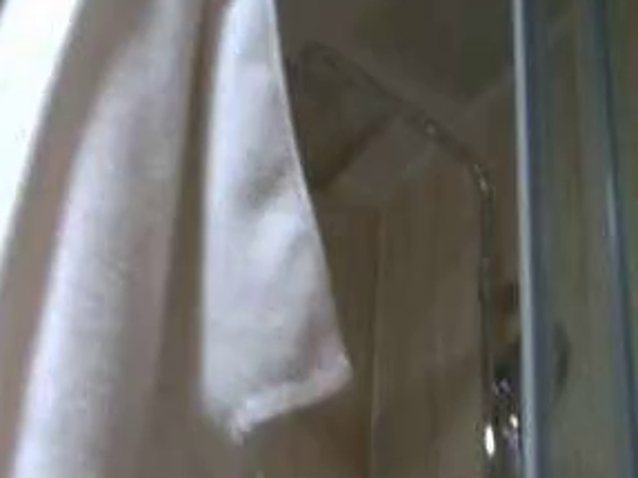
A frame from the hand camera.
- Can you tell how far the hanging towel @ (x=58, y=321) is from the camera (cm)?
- 44 cm, roughly.
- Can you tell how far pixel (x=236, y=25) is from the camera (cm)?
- 60 cm, roughly.
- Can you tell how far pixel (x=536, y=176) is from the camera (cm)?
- 64 cm, roughly.
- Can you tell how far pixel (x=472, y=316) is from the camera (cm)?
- 131 cm, roughly.
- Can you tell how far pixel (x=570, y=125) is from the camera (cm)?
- 72 cm, roughly.
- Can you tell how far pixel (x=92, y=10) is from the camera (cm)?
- 51 cm, roughly.
